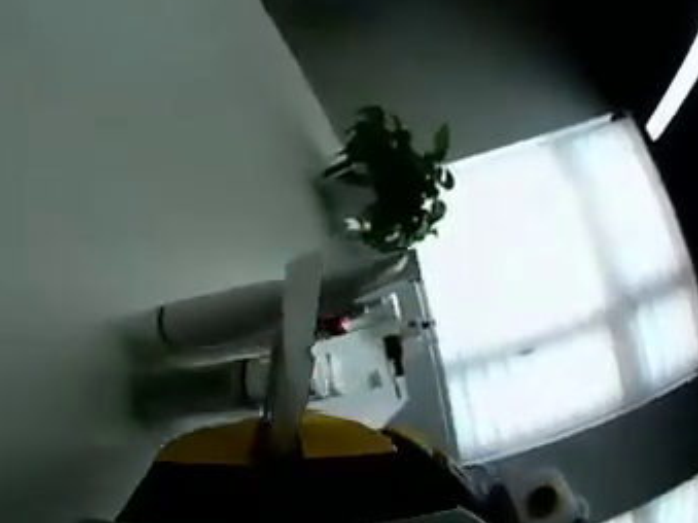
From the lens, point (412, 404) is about 240 centimeters away.
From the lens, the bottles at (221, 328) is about 24 centimeters away.
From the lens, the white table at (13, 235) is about 18 centimeters away.
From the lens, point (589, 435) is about 212 centimeters away.
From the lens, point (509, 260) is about 250 centimeters away.
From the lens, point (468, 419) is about 235 centimeters away.
